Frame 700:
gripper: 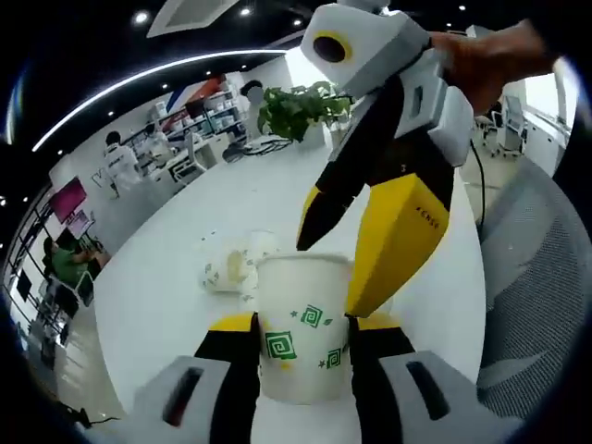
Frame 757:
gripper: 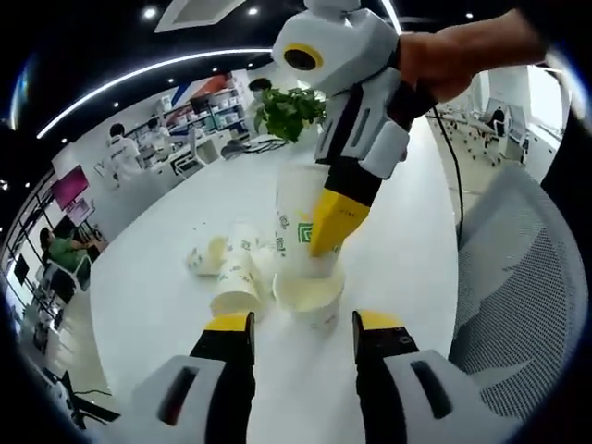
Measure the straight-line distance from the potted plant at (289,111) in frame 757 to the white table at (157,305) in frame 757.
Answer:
74 cm
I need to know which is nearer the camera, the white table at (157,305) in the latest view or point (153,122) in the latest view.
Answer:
the white table at (157,305) in the latest view
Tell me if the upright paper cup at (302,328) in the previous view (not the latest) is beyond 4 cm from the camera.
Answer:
yep
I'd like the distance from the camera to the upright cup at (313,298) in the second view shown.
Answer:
17 cm
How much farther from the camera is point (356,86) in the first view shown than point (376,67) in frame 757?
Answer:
3 cm
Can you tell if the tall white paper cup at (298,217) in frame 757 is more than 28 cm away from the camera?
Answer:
nope
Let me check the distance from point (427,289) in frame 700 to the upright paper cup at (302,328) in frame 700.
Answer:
24 cm
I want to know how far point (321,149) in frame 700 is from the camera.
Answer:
75 cm
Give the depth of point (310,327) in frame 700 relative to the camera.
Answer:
8 cm
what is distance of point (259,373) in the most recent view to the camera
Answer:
19 cm
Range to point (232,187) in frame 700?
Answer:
70 cm
